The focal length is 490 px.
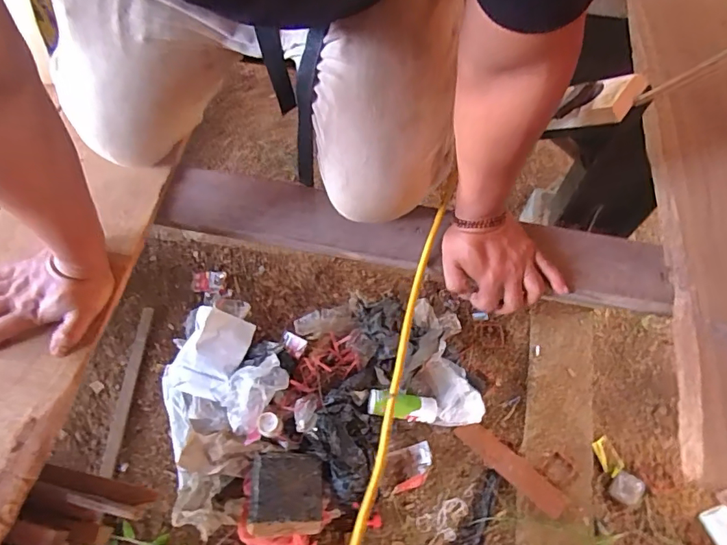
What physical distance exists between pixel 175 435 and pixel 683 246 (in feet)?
3.925

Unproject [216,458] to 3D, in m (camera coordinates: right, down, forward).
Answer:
(-0.377, 0.476, 1.242)

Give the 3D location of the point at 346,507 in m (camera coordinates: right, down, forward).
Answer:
(-0.044, 0.592, 1.227)

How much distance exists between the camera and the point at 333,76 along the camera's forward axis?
19.86 inches

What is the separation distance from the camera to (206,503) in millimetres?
1162

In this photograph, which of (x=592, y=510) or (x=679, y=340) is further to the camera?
(x=592, y=510)

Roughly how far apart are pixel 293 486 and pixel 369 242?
0.836 meters

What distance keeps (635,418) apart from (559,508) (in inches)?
14.17

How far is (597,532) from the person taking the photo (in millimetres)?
1215

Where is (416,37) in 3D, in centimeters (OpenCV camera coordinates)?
(5.1, -22.9, 47.6)

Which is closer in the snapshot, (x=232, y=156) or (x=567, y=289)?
(x=567, y=289)

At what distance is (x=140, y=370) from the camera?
1.374m

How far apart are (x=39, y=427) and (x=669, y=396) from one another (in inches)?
58.98

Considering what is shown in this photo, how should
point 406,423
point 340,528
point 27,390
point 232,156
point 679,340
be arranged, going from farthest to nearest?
point 232,156
point 406,423
point 340,528
point 679,340
point 27,390

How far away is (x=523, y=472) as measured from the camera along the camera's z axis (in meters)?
1.285

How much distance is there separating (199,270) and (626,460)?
1345 mm

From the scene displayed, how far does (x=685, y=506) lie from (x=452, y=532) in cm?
59.6

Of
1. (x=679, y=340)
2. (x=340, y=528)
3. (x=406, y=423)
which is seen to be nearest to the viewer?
(x=679, y=340)

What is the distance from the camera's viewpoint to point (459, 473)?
129.0 centimetres

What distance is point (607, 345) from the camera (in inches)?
57.59

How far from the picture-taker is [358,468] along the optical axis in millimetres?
1221

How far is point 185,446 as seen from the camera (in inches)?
49.62

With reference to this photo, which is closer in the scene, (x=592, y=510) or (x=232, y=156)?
(x=592, y=510)
